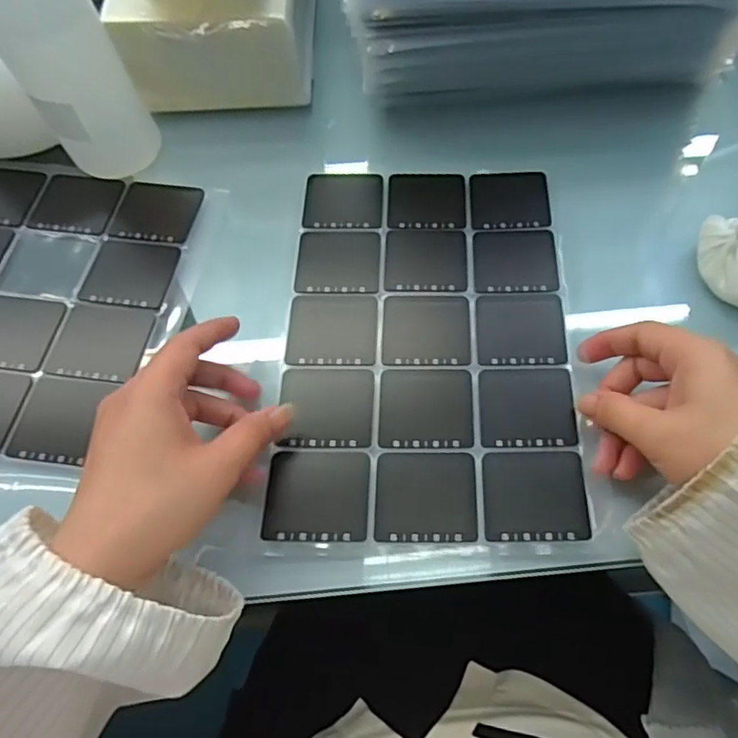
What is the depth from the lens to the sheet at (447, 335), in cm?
36.0
